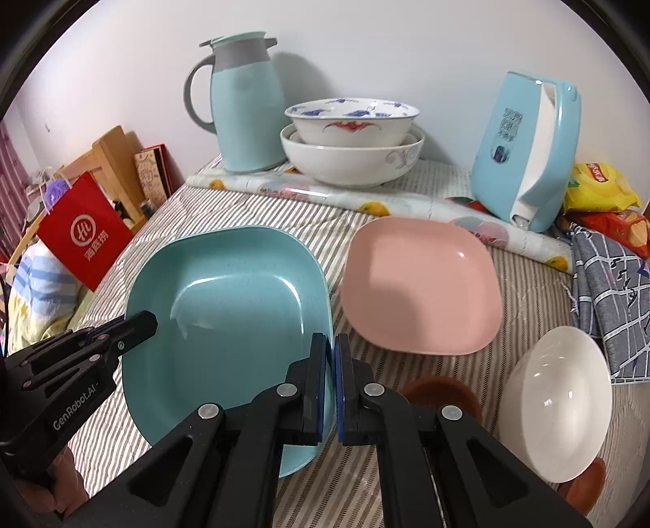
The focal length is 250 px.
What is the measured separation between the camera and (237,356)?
0.147 meters

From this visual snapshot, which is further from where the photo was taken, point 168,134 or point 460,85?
point 168,134

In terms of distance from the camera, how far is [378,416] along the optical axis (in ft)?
0.225

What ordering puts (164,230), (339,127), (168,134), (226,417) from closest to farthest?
1. (226,417)
2. (339,127)
3. (164,230)
4. (168,134)

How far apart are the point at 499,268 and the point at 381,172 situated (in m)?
0.174

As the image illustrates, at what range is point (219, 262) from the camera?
0.554ft

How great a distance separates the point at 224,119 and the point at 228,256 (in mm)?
280

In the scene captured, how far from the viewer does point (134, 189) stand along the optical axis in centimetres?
61.7

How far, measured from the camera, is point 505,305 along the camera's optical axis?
0.210 meters

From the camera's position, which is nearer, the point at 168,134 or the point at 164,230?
the point at 164,230

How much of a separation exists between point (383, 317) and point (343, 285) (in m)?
0.046

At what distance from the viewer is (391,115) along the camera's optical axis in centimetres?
31.9

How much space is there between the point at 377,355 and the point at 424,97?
0.385 metres

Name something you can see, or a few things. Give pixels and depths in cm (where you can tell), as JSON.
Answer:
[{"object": "red paper bag", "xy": [85, 232]}, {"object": "checked cloth", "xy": [613, 284]}, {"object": "teal thermos jug", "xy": [244, 106], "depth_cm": 29.0}, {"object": "teal square plate", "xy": [228, 317], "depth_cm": 15.8}, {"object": "pink square plate", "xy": [423, 284], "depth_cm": 23.3}, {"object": "brown bowl", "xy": [439, 392], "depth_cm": 15.2}]

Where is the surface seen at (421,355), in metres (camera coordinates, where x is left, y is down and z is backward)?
(-0.076, 0.066, -0.192)

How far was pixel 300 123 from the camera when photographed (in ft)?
0.843

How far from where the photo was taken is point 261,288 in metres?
0.164

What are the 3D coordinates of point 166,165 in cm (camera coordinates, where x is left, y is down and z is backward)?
(49.9, -34.0, -58.7)
